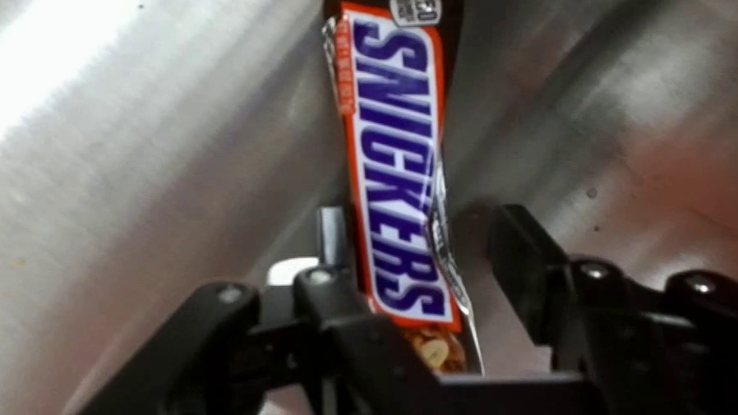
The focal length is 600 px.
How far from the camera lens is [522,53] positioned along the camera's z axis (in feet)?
0.567

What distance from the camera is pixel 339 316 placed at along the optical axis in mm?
108

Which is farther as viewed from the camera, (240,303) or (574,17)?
(574,17)

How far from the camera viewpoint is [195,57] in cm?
16.4

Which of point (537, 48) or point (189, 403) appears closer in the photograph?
point (189, 403)

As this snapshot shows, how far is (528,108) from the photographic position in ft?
0.575

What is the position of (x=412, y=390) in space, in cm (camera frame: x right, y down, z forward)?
(0.6, 2.6, 8.6)

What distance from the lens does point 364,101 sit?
5.76 inches

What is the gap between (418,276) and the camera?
0.152 meters

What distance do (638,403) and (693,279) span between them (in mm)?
55

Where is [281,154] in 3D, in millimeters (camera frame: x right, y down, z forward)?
(-25, -15, 170)

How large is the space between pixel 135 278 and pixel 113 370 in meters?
0.029

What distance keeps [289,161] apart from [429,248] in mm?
48

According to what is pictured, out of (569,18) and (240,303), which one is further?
(569,18)

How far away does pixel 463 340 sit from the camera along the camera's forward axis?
0.163 m

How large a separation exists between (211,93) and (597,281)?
10.9 centimetres

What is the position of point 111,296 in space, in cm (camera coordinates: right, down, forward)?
(-7.5, 2.6, 17.1)

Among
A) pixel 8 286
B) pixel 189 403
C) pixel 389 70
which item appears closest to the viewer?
pixel 189 403

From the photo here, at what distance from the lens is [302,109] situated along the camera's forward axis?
0.554 ft

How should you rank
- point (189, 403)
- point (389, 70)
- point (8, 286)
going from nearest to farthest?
point (189, 403)
point (389, 70)
point (8, 286)

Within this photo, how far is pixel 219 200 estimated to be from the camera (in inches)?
6.69

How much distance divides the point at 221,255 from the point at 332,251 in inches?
1.43

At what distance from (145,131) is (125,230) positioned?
29 millimetres
